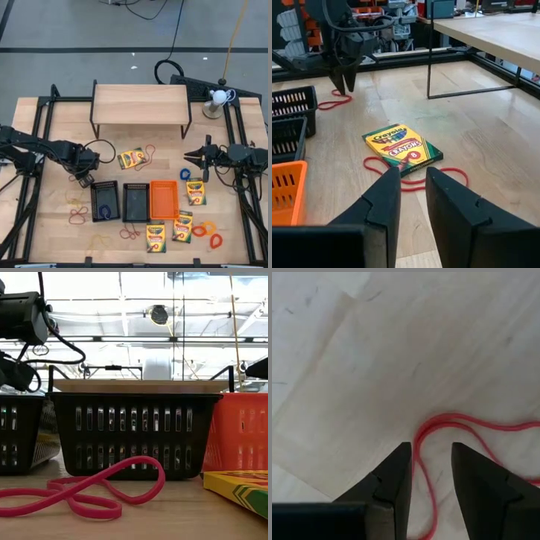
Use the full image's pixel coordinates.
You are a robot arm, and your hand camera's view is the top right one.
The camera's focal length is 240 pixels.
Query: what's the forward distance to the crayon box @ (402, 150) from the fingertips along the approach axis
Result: 8.3 in
